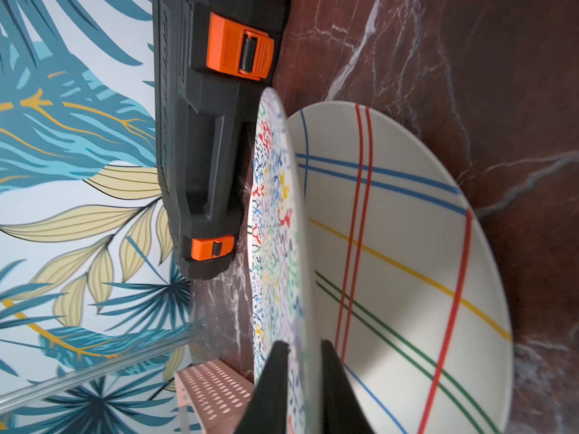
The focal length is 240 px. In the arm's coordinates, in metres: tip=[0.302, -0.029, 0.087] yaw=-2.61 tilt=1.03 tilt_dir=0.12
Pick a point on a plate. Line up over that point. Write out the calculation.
Plate: pixel (421, 338)
Going straight down, the gripper lands at: (411, 303)
Offset right in the image ≈ 0.006 m
Offset up in the image ≈ -0.016 m
Image right, in the arm's axes = (cos(yaw), sin(yaw)) = (cos(-2.61), sin(-2.61)) = (-0.862, -0.507)
Image up, in the arm's axes = (-sin(yaw), cos(yaw)) = (0.507, -0.862)
Move = offset right × image right + offset up × image up = 0.006 × (-0.862, -0.507) + (-0.016) × (0.507, -0.862) = (-0.013, 0.011) m
Goal = tip + move = (0.302, -0.029) + (-0.013, 0.011) = (0.289, -0.018) m
Length of the move = √((-0.013)² + 0.011²) = 0.017 m
Lined up before the move (within 0.02 m)? 0.017 < 0.02, so yes
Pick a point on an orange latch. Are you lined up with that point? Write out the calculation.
Orange latch: pixel (240, 47)
Going straight down, the gripper lands at: (411, 303)
Offset right in the image ≈ -0.135 m
Offset up in the image ≈ 0.164 m
Image right, in the arm's axes = (cos(yaw), sin(yaw)) = (cos(-2.61), sin(-2.61)) = (-0.862, -0.507)
Image up, in the arm's axes = (-sin(yaw), cos(yaw)) = (0.507, -0.862)
Move = offset right × image right + offset up × image up = -0.135 × (-0.862, -0.507) + 0.164 × (0.507, -0.862) = (0.200, -0.073) m
Goal = tip + move = (0.302, -0.029) + (0.200, -0.073) = (0.502, -0.102) m
Length of the move = √(0.200² + (-0.073)²) = 0.213 m
Lined up (within 0.02 m)? 0.213 ≥ 0.02, so no
